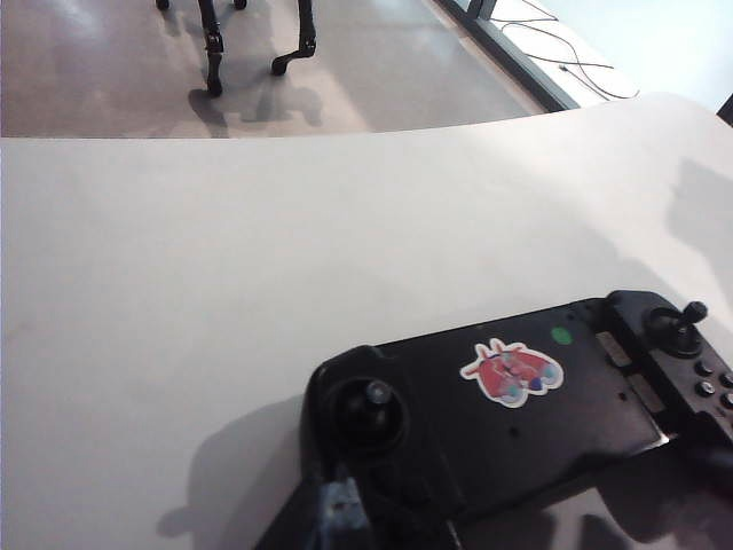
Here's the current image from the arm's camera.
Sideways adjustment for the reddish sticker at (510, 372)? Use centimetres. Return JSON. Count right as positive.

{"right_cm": 7.4}

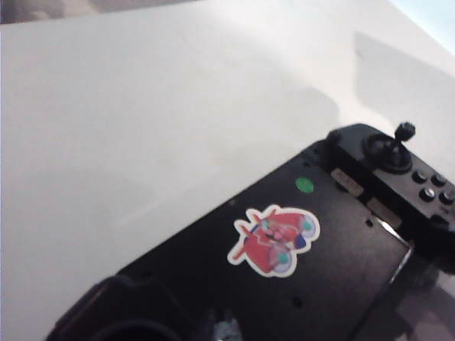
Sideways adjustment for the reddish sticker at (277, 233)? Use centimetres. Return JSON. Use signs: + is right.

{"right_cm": 2.1}

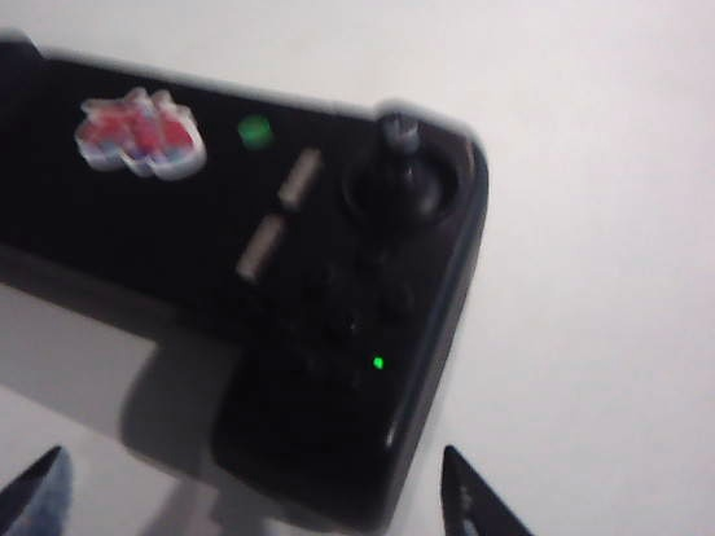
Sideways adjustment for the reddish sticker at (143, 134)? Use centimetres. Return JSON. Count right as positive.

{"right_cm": -4.6}

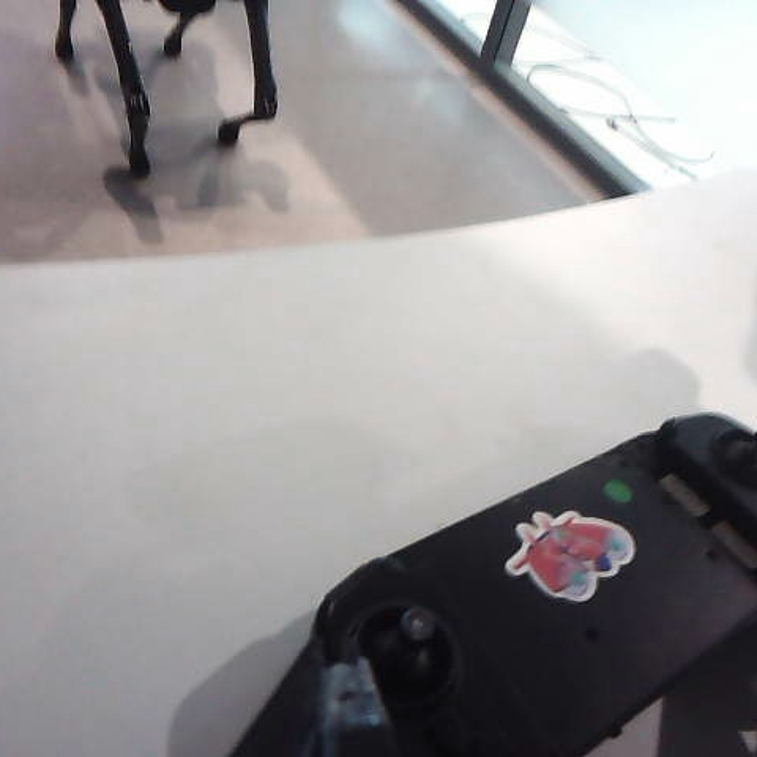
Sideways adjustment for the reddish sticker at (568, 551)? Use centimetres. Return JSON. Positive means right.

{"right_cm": 6.9}

